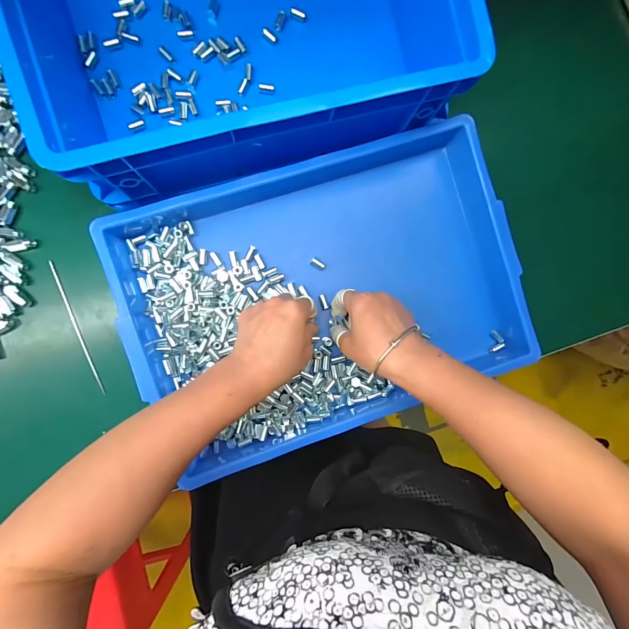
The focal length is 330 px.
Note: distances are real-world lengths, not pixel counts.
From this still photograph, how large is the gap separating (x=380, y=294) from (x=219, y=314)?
0.18 metres

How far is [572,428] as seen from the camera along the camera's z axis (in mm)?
240

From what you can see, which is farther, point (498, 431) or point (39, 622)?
point (498, 431)

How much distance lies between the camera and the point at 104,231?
33.4 centimetres

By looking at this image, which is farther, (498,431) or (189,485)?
(189,485)

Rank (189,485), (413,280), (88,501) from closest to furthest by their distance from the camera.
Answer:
(88,501) < (189,485) < (413,280)

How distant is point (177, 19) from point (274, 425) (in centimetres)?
46.7

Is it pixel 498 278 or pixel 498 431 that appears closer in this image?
pixel 498 431

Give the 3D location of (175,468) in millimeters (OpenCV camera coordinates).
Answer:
(-105, 117, 248)

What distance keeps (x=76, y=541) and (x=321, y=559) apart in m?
0.15

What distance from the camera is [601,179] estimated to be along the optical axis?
0.64m

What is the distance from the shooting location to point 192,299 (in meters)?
0.36

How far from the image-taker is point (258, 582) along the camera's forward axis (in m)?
0.16

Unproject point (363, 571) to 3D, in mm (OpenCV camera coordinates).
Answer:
(24, 125, 159)

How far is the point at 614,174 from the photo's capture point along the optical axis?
61.3cm

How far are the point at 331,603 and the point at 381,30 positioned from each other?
510mm

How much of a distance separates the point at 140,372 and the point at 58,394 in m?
0.13

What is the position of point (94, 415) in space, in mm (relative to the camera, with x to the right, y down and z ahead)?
(-252, 116, 376)

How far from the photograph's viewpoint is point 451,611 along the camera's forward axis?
0.14m

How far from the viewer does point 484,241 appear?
1.300 feet

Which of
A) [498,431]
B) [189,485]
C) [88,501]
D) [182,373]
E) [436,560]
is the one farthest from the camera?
[182,373]

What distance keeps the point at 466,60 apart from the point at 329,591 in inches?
16.33

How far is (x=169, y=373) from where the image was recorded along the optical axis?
1.203 ft
